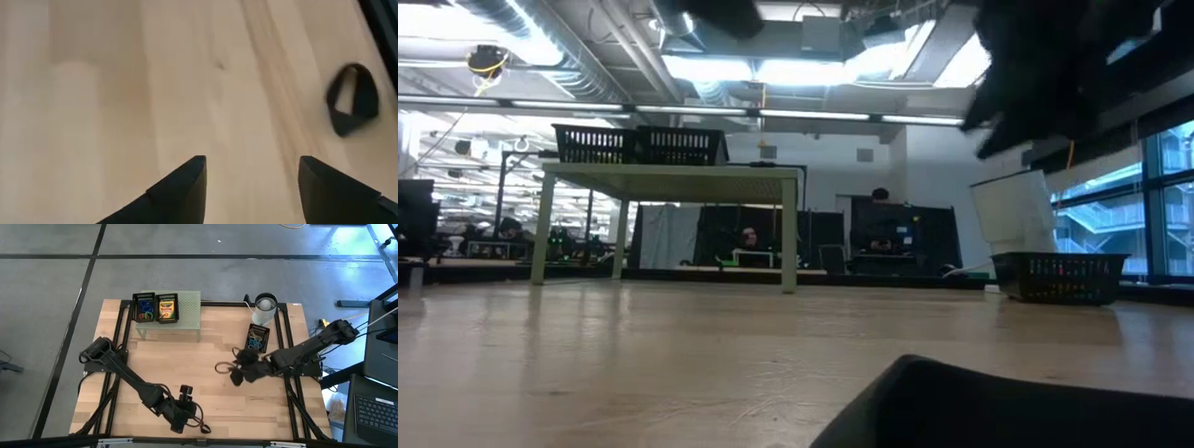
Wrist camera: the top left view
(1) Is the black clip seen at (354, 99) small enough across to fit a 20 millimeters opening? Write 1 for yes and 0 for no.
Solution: 0
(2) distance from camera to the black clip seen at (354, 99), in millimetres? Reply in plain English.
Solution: The distance between the camera and the black clip seen at (354, 99) comes out to 226 millimeters.
